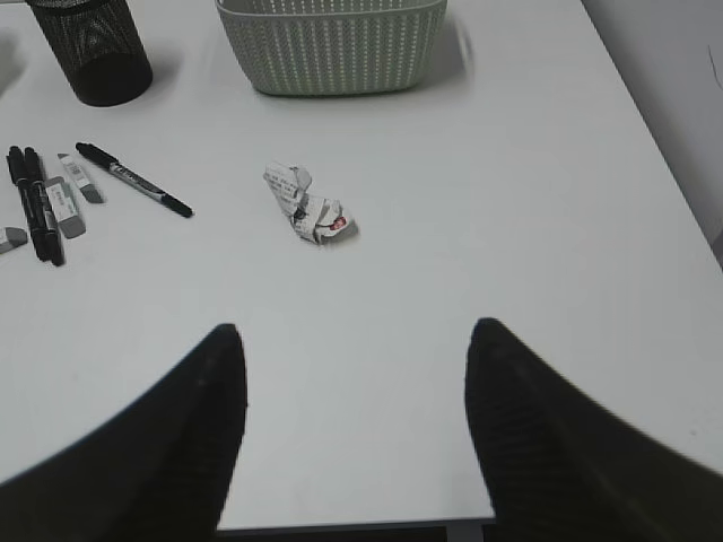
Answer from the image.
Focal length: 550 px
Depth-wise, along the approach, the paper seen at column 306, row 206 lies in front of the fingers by 0.299 m.
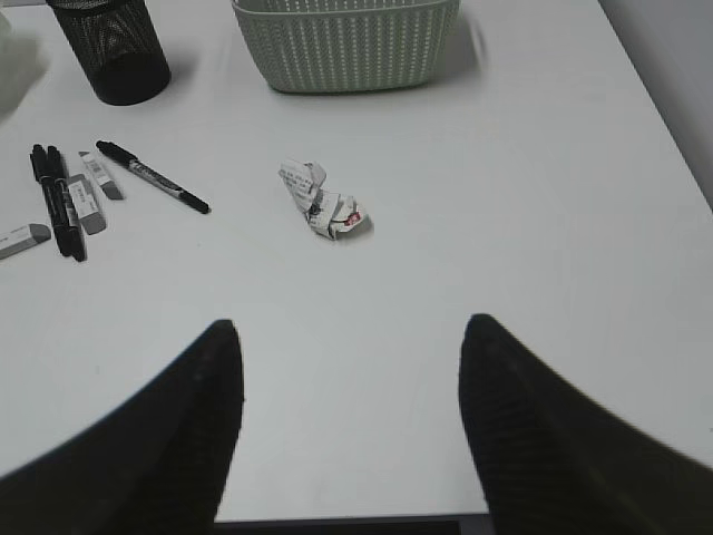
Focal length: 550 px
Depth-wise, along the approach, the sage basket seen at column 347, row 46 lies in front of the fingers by 0.403 m.
